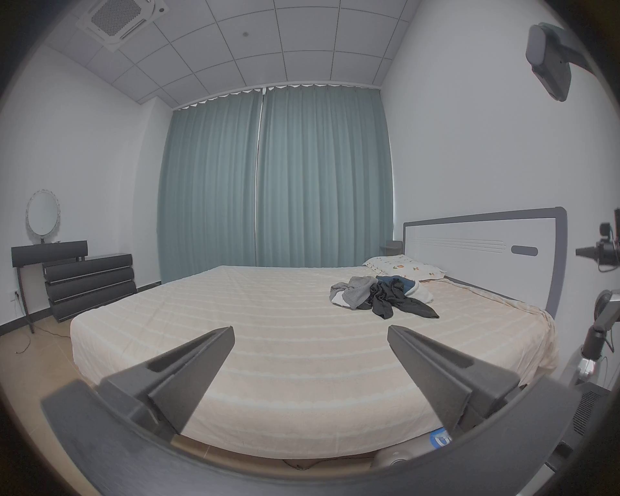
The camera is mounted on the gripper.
**Let me know whether the point at <329, 148> is farther from the camera than 3 feet.**
Yes

**Now find how far the point at <374, 115> is from the point at <228, 151>. Answer in feet.**
About 6.6 feet

**What depth would a depth sensor at the camera report for the point at <228, 151>? Answer in feet.**
About 6.2 feet

**Say the depth of the point at <406, 320>. Answer in feet.**
About 1.8 feet

**Estimate the real-world distance between the point at <316, 266> and the point at <349, 393>. Answer in feet.**
About 5.6 feet

**Checking: how far is the point at <316, 266> from my camera right now? Answer in feet.**
About 6.5 feet

**What's the distance to the point at <374, 115> from the camera position? Answer in feet.**
About 6.0 feet

